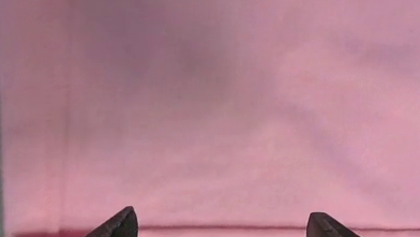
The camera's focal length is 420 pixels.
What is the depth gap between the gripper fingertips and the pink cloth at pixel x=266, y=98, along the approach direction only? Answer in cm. roughly 6.2 cm
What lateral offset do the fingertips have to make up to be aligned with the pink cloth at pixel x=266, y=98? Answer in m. right by 0.018 m
